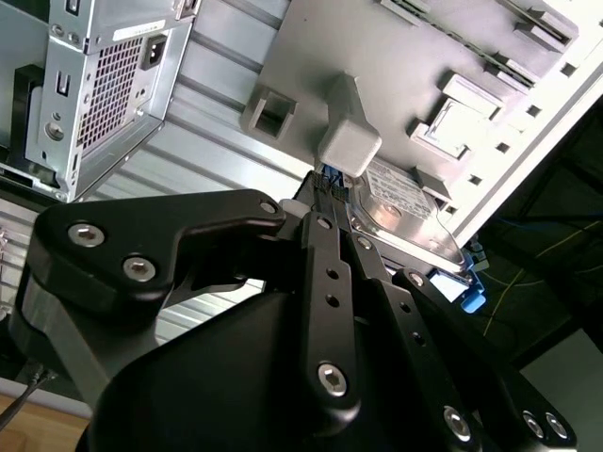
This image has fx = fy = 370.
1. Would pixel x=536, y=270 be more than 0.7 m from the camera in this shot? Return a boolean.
True
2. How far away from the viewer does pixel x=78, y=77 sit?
17.0 cm from the camera.
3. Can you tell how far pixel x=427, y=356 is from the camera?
8.0 cm from the camera.
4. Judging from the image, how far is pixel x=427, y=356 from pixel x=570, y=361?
roughly 191.6 cm
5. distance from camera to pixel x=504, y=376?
Looks like 9.0 cm.
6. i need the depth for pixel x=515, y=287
The camera is 147.9 cm from pixel x=515, y=287.
